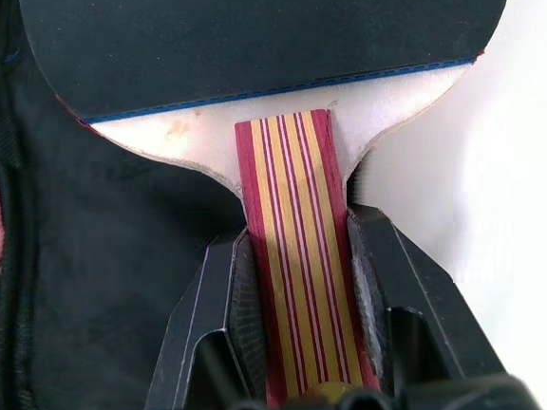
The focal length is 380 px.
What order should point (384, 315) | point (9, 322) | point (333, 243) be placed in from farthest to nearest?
point (9, 322), point (333, 243), point (384, 315)

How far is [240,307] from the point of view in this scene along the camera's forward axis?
70mm

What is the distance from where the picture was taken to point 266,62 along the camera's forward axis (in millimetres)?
99

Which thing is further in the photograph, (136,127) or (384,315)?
(136,127)

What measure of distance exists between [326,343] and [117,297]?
7.2 cm

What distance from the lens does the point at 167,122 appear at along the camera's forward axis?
0.333 feet

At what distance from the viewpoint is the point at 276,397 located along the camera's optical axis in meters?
0.09

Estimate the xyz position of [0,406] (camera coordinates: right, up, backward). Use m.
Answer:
(-0.088, -0.065, -0.118)

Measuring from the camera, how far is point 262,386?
0.238ft

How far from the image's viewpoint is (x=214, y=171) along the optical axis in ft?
0.33

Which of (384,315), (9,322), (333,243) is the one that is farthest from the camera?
(9,322)

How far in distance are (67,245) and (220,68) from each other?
0.08m

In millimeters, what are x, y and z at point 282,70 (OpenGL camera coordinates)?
(2, 35, -99)

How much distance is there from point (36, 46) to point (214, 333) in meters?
0.09

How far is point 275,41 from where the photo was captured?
0.324 ft

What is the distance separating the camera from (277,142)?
94 millimetres

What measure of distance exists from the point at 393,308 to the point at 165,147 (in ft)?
0.23

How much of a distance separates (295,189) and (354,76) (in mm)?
35

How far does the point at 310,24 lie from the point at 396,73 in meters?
0.03

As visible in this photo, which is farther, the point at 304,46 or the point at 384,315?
the point at 304,46

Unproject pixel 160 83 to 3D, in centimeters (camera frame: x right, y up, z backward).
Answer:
(-3.0, 3.3, -10.0)

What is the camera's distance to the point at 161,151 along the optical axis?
0.10 m

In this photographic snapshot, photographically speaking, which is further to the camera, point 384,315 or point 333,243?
point 333,243
